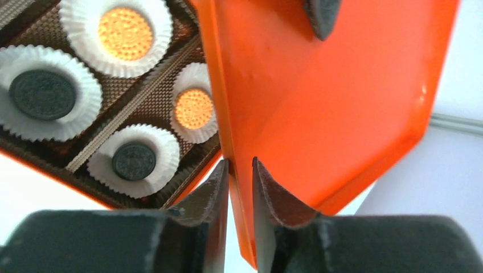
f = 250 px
Is the separation between the lid at (x=324, y=102) and the tool tip below 6 cm? Write 1 for yes and 0 for no. Answer: 0
Where along the depth axis is the round black cookie at (x=41, y=90), counting from the camera (centimeters)? Answer: 21.6
What's the sideways correction so the jaws line up with the round black cookie at (x=41, y=90) (centimeters)? Count right as positive. Answer: -17.8
